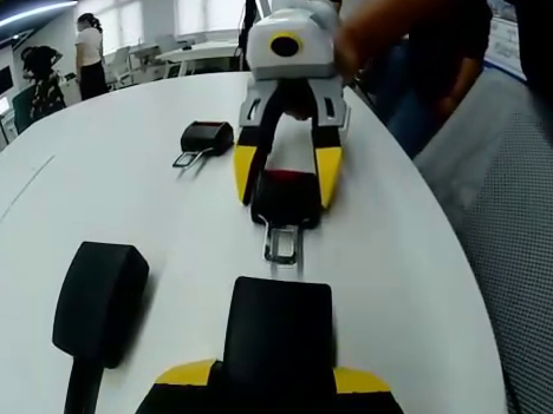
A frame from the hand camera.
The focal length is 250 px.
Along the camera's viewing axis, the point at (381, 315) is 136 mm out.
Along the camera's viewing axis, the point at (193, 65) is 1909 mm out.
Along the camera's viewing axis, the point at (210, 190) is 220 mm out.
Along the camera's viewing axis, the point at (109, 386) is 90 mm out.
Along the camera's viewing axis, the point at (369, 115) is 413 mm out.
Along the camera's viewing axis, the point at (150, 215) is 194 mm out.
